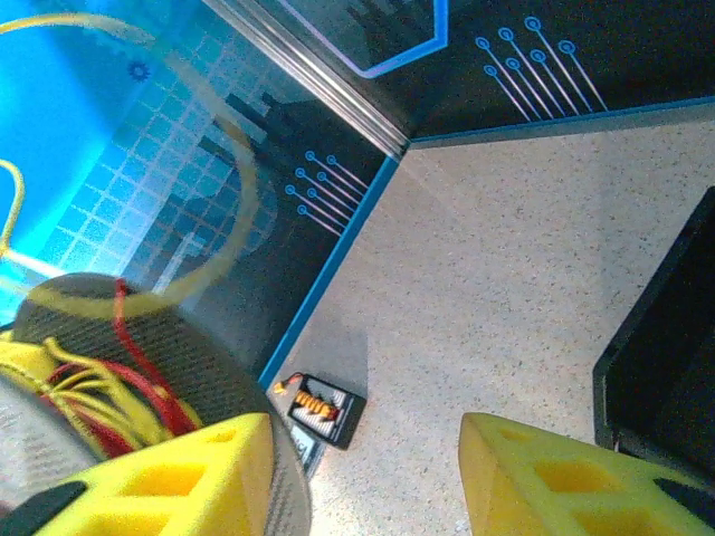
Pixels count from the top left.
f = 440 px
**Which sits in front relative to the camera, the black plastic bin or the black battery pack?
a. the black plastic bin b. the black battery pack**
a

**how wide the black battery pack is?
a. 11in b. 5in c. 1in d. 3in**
d

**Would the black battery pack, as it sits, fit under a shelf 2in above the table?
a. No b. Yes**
b

